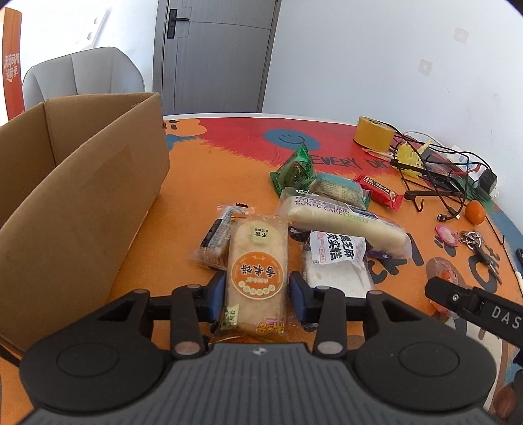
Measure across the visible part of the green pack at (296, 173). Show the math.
Actual size ≈ 5.2 cm
Opposite edges: (275, 192), (311, 160)
Apparent size = √((311 - 275)² + (192 - 160)²) = 48 px
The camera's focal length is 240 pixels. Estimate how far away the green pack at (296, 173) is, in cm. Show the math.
Distance from the camera = focal length · actual size / apparent size = 240 · 5.2 / 48 = 26.0 cm
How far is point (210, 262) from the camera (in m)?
0.17
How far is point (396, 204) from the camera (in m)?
0.27
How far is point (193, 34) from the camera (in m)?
1.30
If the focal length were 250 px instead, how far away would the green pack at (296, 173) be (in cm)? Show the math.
Distance from the camera = focal length · actual size / apparent size = 250 · 5.2 / 48 = 27.1 cm
